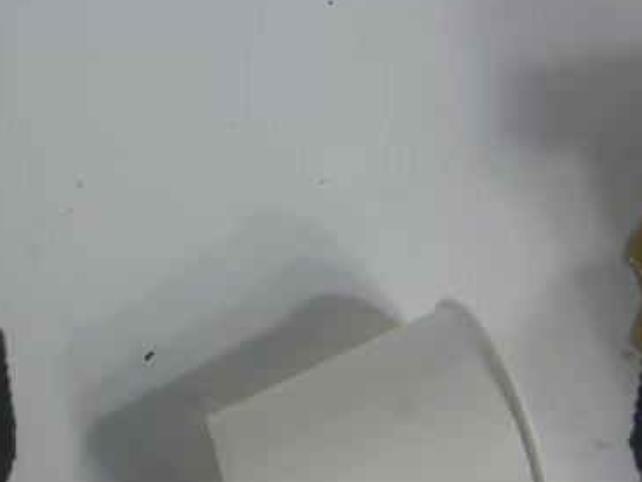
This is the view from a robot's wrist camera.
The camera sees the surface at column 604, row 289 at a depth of 0.341 meters.
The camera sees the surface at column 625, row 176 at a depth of 0.348 meters.
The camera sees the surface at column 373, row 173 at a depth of 0.317 meters.
